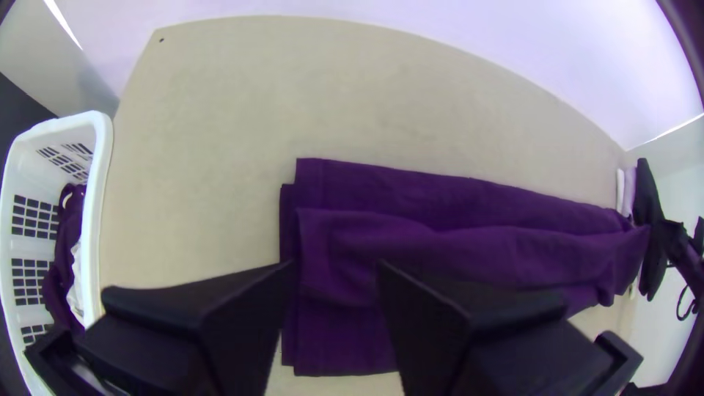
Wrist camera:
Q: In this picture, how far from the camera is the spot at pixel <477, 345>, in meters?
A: It's roughly 0.039 meters from the lens.
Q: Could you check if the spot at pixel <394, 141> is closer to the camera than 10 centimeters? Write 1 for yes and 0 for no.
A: 0
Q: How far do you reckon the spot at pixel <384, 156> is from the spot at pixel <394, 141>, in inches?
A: I get 0.7 inches.
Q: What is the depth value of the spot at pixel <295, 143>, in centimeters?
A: 20.2 centimeters from the camera.
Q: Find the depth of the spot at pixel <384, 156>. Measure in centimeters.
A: That's 21.0 centimeters.
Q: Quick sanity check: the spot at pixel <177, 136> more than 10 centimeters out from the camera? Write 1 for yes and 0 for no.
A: 1
